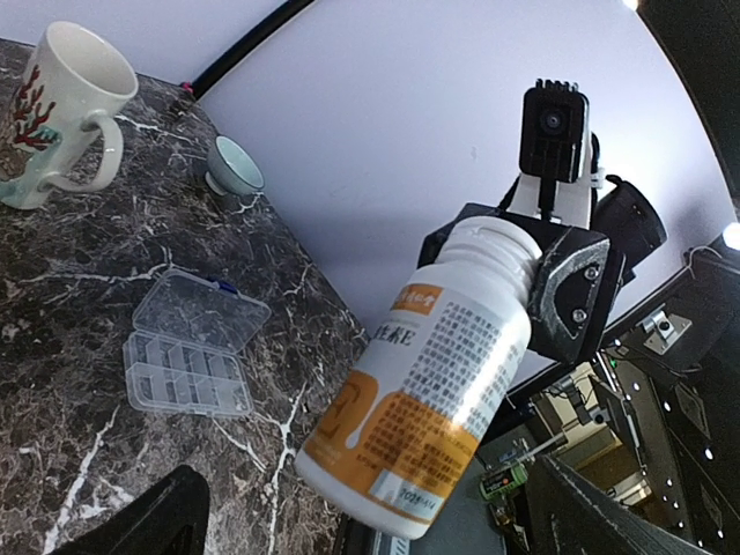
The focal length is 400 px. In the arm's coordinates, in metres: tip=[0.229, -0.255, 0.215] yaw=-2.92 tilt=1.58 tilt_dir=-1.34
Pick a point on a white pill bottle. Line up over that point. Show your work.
White pill bottle: at (389, 451)
Spot straight below the gripper: (351, 497)
Error right in the picture ~ 0.001 m
Error up in the picture ~ 0.010 m
Picture right, in the arm's axes = (cos(yaw), sin(yaw)) = (cos(-2.92), sin(-2.92)) = (-0.976, -0.220)
Picture up, in the arm's axes = (-sin(yaw), cos(yaw)) = (0.220, -0.976)
Move = error right * picture right + error up * picture up = 0.001 * (-0.976, -0.220) + 0.010 * (0.220, -0.976) = (0.001, -0.010) m
New position = tip + move = (0.229, -0.255) + (0.001, -0.010) = (0.230, -0.265) m
Length of the move = sqrt(0.001**2 + (-0.010)**2) = 0.010 m
Already lined up (within 0.02 m)? 0.010 < 0.02, so yes
